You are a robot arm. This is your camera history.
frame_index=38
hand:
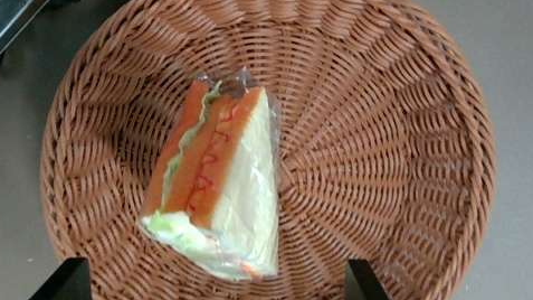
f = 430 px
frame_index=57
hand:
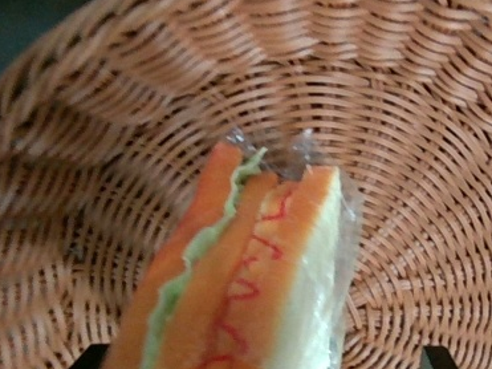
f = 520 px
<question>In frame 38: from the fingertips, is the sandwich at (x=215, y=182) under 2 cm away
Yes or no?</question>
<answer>No</answer>
